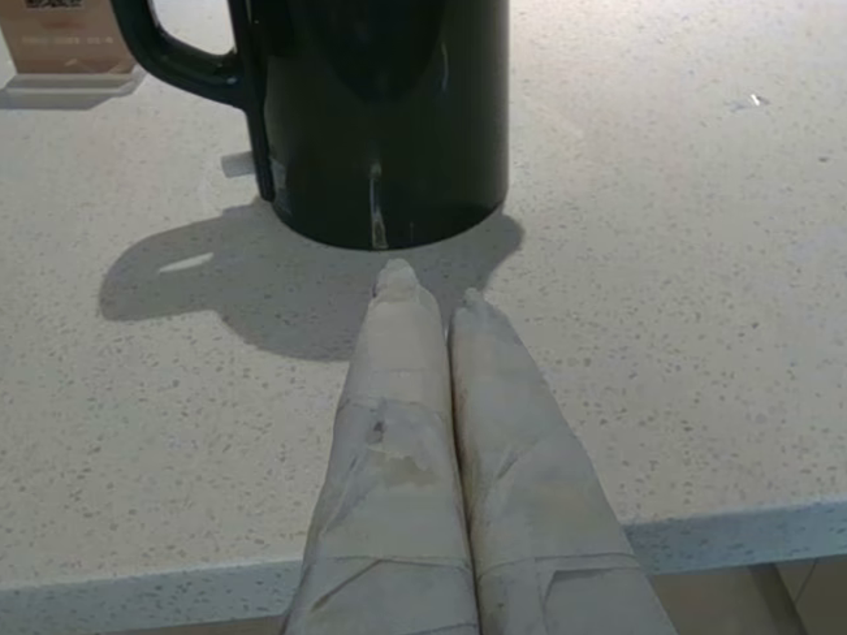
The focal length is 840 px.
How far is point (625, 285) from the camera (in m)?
0.412
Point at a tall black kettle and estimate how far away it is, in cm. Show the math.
Pixel: (383, 65)
Opposite edges: (158, 79), (508, 79)
Size in pixels = 508 - 158 = 350 px
Real size ~ 17.3 cm
Distance = focal length * real size / size in pixels = 840 * 17.3 / 350 = 41.5 cm
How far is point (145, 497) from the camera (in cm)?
33.9
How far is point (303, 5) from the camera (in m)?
0.366
